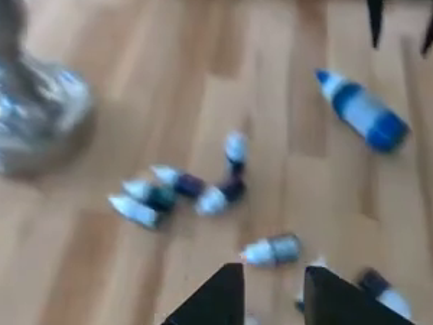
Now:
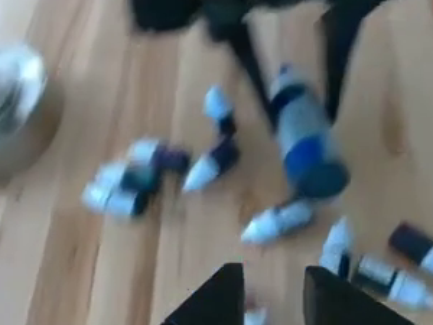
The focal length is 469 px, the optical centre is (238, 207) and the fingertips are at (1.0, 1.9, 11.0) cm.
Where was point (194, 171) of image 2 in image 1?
[204, 199]
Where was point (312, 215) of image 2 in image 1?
[298, 251]
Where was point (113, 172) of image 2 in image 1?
[133, 188]
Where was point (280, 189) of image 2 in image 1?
[275, 226]
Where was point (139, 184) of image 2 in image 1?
[156, 202]
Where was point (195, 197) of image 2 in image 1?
[204, 221]
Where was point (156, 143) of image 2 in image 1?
[175, 170]
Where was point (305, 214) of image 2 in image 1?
[294, 248]
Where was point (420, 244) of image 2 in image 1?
[380, 287]
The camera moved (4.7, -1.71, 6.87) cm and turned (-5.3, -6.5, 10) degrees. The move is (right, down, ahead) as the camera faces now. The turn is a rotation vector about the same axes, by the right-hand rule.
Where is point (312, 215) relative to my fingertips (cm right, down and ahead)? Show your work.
Match in image 1: (298, 251)
Lens distortion: small
With the camera's turn undone = (298, 251) rotated by (5.3, 6.5, -10) degrees = (356, 192)
Disparity in x = 356 - 312 = 44 px
Pixels from centre = 356 - 238 = 118 px
Depth = (focal length · move right - pixels from centre · move ahead) / disparity = (469 · 4.7 - 118 · 6.87) / 44 = (2204.3 - 810.66) / 44 = 1393.64 / 44 = 31.7 cm
Right of the camera = (x - centre x) · depth / focal length = (312 - 238) · 31.7 / 469 = 5.0 cm
Down from the camera = (y - centre y) · depth / focal length = (215 - 207) · 31.7 / 469 = 0.5 cm
From the fingertips = (right, down, depth) - fingertips = (5.0, 0.5, 31.7) - (1.0, 1.9, 11.0) = (4.0, -1.4, 20.7) cm
Would the fingertips close on that exact spot? no
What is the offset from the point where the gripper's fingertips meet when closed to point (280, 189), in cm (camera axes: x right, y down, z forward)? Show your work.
Match in image 1: (275, 226)
Lens distortion: small
With the camera's turn undone = (275, 226) rotated by (5.3, 6.5, -10) degrees = (328, 171)
Disparity in x = 328 - 280 = 48 px
Pixels from centre = 328 - 238 = 90 px
Depth = (focal length · move right - pixels from centre · move ahead) / disparity = (469 · 4.7 - 90 · 6.87) / 48 = (2204.3 - 618.3) / 48 = 1586 / 48 = 33.0 cm
Right of the camera = (x - centre x) · depth / focal length = (280 - 238) · 33.0 / 469 = 3.0 cm
Down from the camera = (y - centre y) · depth / focal length = (189 - 207) · 33.0 / 469 = -1.3 cm
From the fingertips = (right, down, depth) - fingertips = (3.0, -1.3, 33.0) - (1.0, 1.9, 11.0) = (2.0, -3.2, 22.0) cm
Would the fingertips close on that exact spot? no
